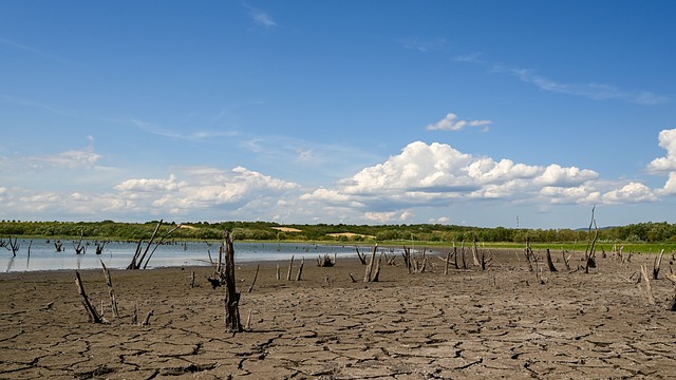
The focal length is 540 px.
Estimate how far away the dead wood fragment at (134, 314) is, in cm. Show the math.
Endpoints: (134, 304), (134, 324)
Physical size ≈ 32.8 cm
Size in the image = 324 - 304 = 20 px
Distance = focal length * physical size / size in the image = 540 * 32.8 / 20 = 885.6 cm
